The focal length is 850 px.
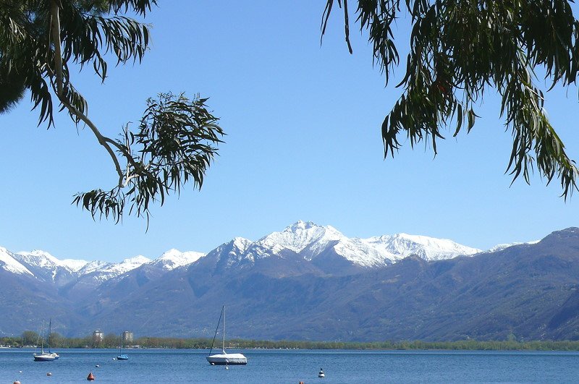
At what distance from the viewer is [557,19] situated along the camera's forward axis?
7074 millimetres

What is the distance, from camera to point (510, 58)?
7.19m

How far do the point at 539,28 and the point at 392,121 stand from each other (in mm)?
1683

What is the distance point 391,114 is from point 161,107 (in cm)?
498

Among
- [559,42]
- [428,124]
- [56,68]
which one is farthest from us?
[56,68]

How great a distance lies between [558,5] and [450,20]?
888mm

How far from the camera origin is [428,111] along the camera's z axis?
27.0 feet

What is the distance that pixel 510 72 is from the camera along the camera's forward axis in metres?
7.42

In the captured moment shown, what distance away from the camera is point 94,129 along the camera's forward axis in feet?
36.6

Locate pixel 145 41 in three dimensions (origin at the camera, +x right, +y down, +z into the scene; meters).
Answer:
(-2.03, -2.13, 12.06)

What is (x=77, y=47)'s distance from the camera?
447 inches

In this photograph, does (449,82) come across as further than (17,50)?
No

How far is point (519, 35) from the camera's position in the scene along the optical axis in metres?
7.41

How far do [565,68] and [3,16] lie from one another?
23.5 ft

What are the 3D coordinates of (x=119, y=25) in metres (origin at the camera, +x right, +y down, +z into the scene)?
(-2.36, -2.31, 11.81)

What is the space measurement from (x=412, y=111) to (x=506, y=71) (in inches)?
43.1

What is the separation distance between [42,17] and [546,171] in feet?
23.4

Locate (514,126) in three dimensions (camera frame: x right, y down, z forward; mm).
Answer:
(2003, -585, 7570)

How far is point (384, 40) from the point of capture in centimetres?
795

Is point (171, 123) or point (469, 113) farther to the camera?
point (171, 123)

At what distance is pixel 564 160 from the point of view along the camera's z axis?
7.59m

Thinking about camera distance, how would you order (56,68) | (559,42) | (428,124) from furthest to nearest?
1. (56,68)
2. (428,124)
3. (559,42)

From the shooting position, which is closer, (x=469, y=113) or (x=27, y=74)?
(x=469, y=113)
